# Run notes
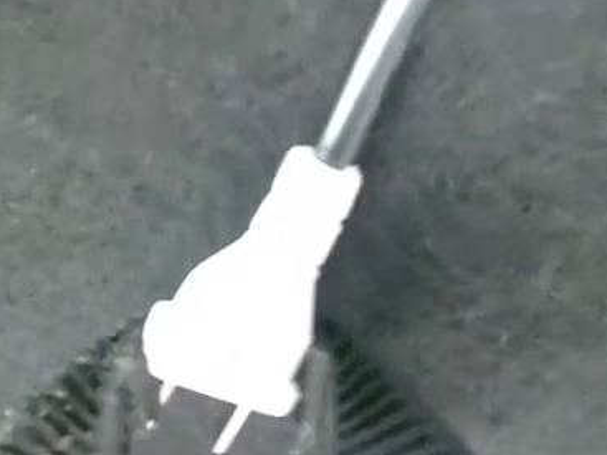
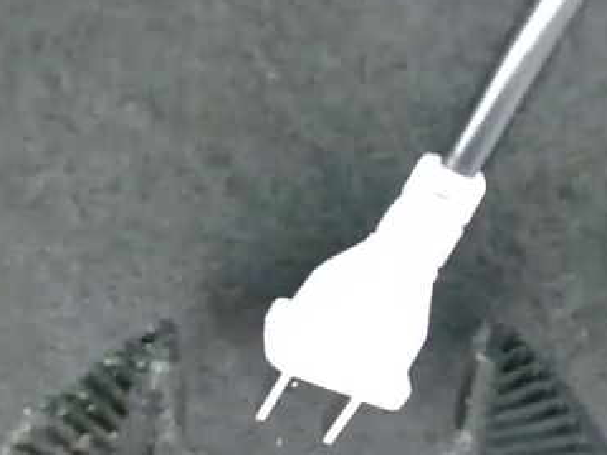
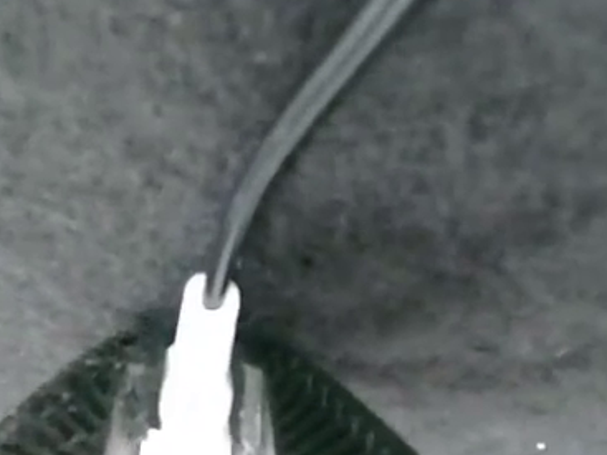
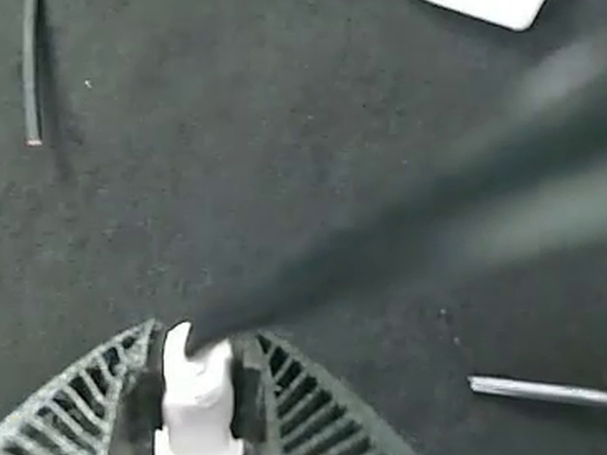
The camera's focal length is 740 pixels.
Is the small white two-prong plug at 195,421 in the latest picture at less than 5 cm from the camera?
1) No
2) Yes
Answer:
1
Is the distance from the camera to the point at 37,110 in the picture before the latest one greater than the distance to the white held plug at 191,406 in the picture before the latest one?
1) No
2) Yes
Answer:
1
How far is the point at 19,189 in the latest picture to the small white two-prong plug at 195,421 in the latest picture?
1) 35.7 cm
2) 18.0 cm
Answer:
2
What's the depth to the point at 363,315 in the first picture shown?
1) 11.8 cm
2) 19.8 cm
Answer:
1
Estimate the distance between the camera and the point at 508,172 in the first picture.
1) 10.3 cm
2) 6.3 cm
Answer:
1
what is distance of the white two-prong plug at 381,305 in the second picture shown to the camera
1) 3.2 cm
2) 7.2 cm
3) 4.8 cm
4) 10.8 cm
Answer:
4
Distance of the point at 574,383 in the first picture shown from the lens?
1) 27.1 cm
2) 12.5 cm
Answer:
2
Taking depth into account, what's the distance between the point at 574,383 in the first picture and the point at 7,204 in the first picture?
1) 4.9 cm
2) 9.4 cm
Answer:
2
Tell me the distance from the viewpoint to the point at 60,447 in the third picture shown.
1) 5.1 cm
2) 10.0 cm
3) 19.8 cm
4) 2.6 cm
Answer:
2
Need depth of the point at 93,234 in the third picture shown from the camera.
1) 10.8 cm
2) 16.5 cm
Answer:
1
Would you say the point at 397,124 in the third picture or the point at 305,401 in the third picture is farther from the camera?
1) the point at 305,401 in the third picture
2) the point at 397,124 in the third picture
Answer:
1
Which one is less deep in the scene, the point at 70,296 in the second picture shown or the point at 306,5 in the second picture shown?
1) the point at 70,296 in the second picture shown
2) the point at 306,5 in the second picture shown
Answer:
2
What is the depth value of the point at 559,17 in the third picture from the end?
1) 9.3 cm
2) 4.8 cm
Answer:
1
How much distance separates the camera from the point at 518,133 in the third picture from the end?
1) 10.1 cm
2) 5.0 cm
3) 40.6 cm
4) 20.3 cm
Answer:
1
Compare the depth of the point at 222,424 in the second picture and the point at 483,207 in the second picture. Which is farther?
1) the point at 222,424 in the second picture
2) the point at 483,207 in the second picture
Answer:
1
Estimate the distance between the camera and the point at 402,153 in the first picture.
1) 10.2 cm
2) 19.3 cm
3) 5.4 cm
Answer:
1
